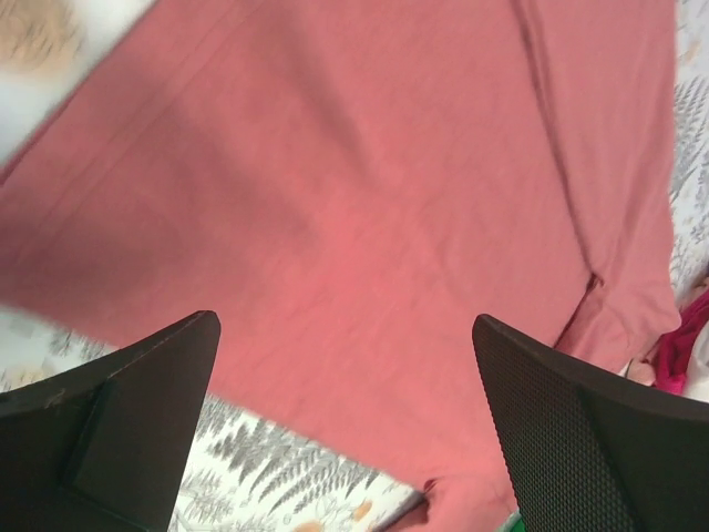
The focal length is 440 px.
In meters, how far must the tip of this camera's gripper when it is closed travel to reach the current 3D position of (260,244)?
0.060

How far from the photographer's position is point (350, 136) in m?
0.192

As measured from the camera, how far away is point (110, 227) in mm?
151

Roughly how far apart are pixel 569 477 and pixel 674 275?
2.013 feet

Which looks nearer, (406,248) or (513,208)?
(406,248)

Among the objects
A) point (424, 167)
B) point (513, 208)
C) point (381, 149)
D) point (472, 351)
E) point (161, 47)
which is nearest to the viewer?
point (161, 47)

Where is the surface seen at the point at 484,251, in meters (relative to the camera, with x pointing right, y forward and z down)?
(0.092, 0.286, -0.013)

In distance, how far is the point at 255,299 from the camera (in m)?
0.198

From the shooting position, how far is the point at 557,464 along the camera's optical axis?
8.9 centimetres

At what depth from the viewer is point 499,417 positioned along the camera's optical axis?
0.123 metres

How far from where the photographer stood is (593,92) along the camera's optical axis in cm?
28.6

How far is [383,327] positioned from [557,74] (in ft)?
0.601

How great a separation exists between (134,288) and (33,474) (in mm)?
109

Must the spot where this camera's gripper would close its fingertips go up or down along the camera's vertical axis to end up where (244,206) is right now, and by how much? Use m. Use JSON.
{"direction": "up", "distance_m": 0.044}

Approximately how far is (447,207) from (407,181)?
3.8 centimetres

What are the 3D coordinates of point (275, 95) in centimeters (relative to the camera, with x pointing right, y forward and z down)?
(-2.7, 16.5, -6.6)

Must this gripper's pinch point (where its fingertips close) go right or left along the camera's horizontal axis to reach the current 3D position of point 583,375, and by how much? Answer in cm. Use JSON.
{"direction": "right", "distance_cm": 5.1}

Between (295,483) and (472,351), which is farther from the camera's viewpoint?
(472,351)

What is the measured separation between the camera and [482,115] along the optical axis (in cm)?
23.4

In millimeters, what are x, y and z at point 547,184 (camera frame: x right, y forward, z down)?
(139, 298, -59)

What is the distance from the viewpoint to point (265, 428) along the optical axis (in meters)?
0.236

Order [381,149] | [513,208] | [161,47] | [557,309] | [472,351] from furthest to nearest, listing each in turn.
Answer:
1. [557,309]
2. [472,351]
3. [513,208]
4. [381,149]
5. [161,47]

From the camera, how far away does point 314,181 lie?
0.190 metres

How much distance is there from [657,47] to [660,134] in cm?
8.8

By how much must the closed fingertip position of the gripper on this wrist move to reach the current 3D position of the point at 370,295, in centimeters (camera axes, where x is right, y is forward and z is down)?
(1.5, 9.2, -0.4)

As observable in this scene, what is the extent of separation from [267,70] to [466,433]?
34.5cm

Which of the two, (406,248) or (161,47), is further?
(406,248)
